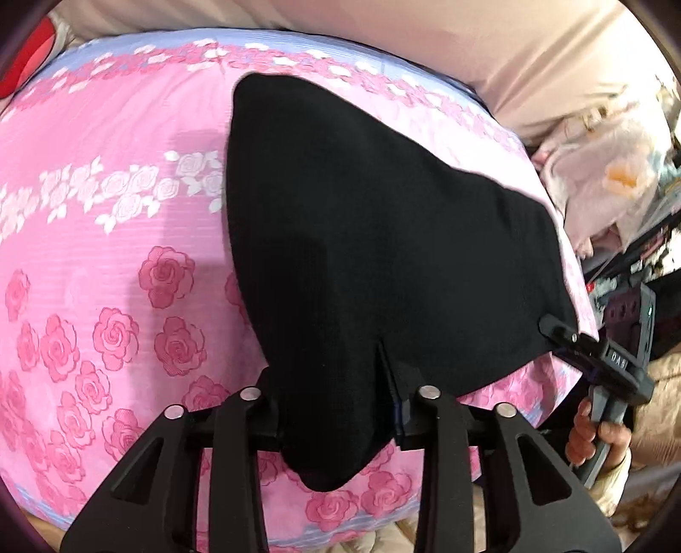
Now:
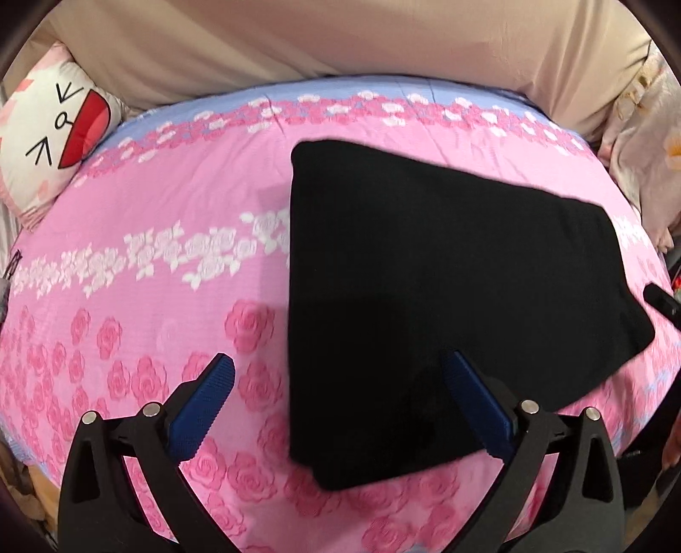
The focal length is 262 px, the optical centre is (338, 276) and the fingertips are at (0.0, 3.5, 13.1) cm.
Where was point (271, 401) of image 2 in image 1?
[195, 364]
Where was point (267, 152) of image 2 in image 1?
[203, 93]
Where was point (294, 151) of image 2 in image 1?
[240, 84]
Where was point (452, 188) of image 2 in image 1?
[401, 152]
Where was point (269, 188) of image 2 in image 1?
[200, 128]
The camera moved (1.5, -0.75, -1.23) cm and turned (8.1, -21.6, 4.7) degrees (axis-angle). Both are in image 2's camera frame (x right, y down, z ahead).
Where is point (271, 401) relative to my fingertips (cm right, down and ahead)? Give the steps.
In image 1: (195, 364)
Lens distortion: too large to triangulate
Depth by eye ≈ 14.6 cm
Right of the camera ≈ -4.2 cm
Down from the camera ≈ 7.8 cm
Offset = (right, down, depth) − fingertips = (-4.2, 7.8, 14.6) − (0.0, 3.5, 13.1) = (-4.2, 4.3, 1.5) cm
Between the fingers? no
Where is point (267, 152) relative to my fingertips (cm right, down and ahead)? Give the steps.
In image 1: (203, 93)
Lens distortion: too large to triangulate
Depth by eye ≈ 27.6 cm
Right of the camera ≈ -8.3 cm
Down from the camera ≈ -14.6 cm
Offset = (right, down, depth) − fingertips = (-8.3, -14.6, 27.6) − (0.0, 3.5, 13.1) = (-8.3, -18.1, 14.5) cm
Between the fingers? no
